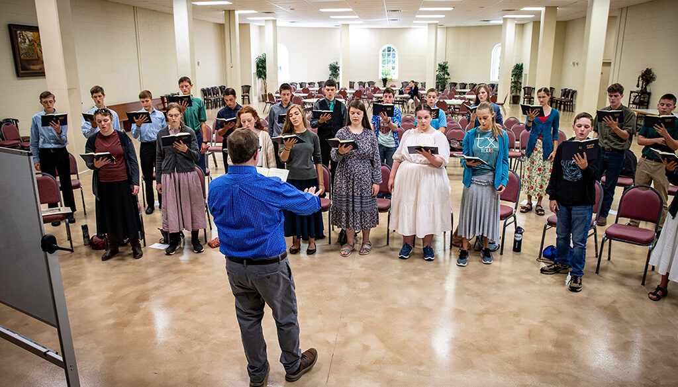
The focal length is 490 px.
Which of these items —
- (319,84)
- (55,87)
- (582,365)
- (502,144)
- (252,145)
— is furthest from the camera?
(319,84)

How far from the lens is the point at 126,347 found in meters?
3.74

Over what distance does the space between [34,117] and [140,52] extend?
434 inches

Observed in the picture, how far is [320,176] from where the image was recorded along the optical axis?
17.1 ft

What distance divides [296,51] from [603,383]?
82.9 feet

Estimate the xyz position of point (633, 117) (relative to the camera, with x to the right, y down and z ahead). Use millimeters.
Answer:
(3603, -932, 5996)

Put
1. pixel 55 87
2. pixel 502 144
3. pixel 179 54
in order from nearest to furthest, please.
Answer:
pixel 502 144 < pixel 55 87 < pixel 179 54

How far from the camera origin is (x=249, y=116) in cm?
507

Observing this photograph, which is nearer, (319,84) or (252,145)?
(252,145)

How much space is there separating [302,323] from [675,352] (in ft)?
9.21

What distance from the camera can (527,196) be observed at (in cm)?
717

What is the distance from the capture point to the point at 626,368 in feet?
11.2

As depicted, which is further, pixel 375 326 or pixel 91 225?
pixel 91 225

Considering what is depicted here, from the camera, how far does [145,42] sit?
1664cm

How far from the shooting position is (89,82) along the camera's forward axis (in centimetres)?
1328

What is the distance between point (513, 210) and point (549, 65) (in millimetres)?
12332

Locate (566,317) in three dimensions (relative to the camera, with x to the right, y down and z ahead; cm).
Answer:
(191, 104, 412)

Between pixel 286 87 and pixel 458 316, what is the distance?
3918mm

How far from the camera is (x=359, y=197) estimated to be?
5223 millimetres

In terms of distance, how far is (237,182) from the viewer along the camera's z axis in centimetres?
280

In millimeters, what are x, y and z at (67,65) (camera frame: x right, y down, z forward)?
(-5020, -2372, 9047)

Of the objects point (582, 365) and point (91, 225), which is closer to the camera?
point (582, 365)

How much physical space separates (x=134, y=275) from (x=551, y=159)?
17.4ft
